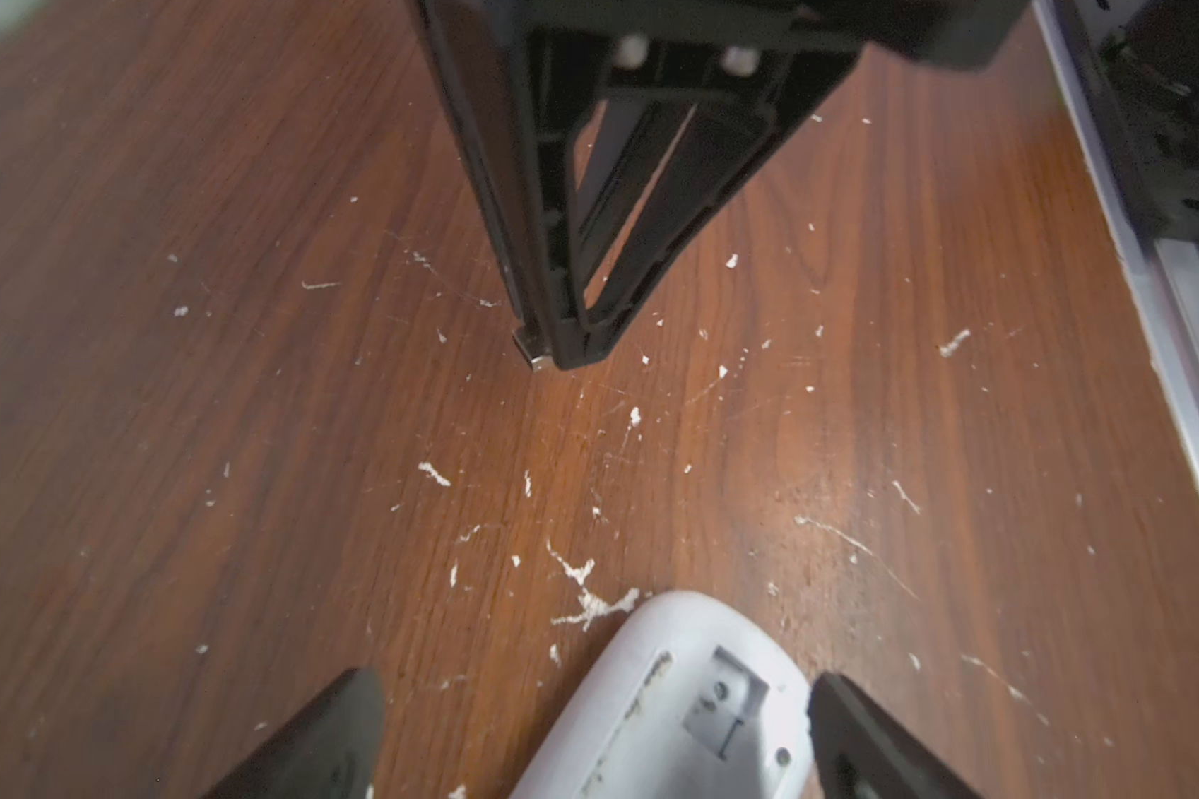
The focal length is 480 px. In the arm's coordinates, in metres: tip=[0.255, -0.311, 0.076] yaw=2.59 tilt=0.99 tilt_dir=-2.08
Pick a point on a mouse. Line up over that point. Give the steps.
Mouse: at (675, 684)
Going straight down, the gripper lands at: (597, 680)
Offset right in the image ≈ 0.018 m
Offset up in the image ≈ -0.001 m
Image right, in the arm's axes = (cos(yaw), sin(yaw)) = (cos(2.59), sin(2.59)) = (-0.852, 0.524)
Image up, in the arm's axes = (-sin(yaw), cos(yaw)) = (-0.524, -0.852)
Move = offset right × image right + offset up × image up = 0.018 × (-0.852, 0.524) + (-0.001) × (-0.524, -0.852) = (-0.015, 0.010) m
Goal = tip + move = (0.255, -0.311) + (-0.015, 0.010) = (0.240, -0.301) m
Length of the move = √((-0.015)² + 0.010²) = 0.018 m
Lined up already (within 0.02 m)? 0.018 < 0.02, so yes
